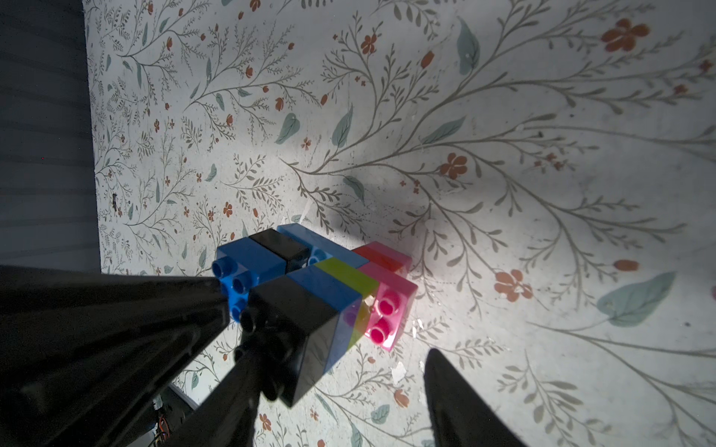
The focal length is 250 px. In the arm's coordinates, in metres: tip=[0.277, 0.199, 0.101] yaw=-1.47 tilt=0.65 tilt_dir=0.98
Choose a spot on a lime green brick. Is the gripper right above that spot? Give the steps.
Lime green brick: pixel (354, 278)
Where the gripper would land: (387, 320)
Error right in the image: about -0.014 m
Error up in the image: about 0.022 m
Image right, in the arm's axes = (cos(yaw), sin(yaw)) = (cos(-1.47), sin(-1.47)) = (0.101, -0.995)
Image up, in the arm's axes = (-sin(yaw), cos(yaw)) = (0.995, 0.101)
Move = error right * image right + error up * image up = -0.014 * (0.101, -0.995) + 0.022 * (0.995, 0.101) = (0.020, 0.016) m
Goal = tip + move = (0.277, 0.199) + (0.020, 0.016) = (0.297, 0.215) m
Distance to move = sqrt(0.020^2 + 0.016^2) = 0.026 m
Lined up (within 0.02 m)? 0.026 >= 0.02, so no
